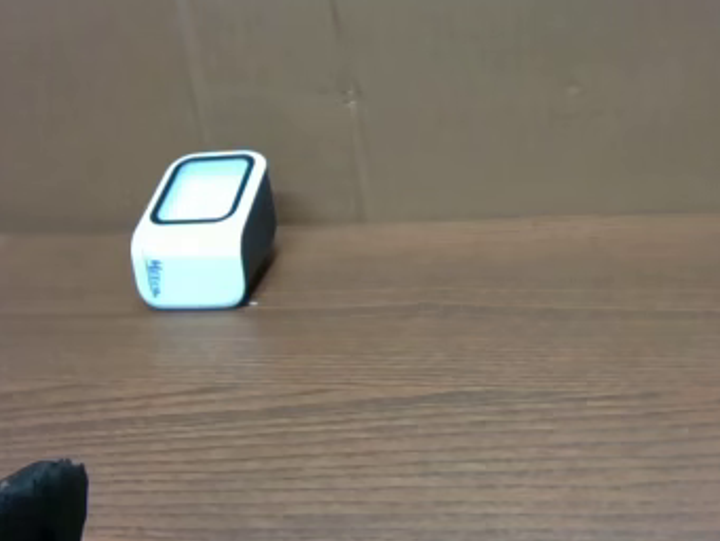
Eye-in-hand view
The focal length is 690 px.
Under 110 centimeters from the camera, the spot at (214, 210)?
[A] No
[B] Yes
B
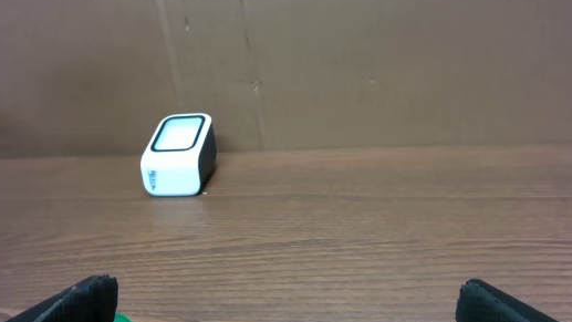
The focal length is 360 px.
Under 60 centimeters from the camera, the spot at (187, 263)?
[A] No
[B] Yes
B
